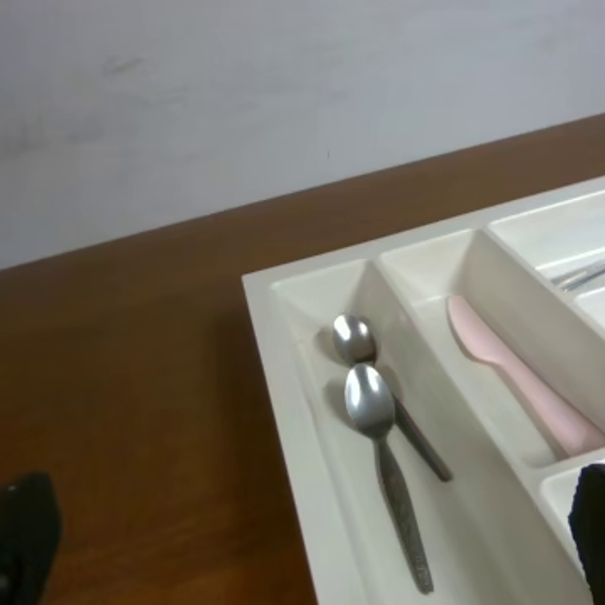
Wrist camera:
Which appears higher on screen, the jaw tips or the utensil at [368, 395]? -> The utensil at [368, 395] is higher in the photo.
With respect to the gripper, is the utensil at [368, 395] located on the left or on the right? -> That's right.
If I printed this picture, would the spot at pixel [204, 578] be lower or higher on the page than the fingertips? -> In the picture, the spot at pixel [204, 578] appears lower than the fingertips.
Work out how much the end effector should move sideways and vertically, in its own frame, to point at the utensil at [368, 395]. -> Shift 29 mm right and 115 mm down.
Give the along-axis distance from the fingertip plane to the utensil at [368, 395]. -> About 191 mm along the axis.
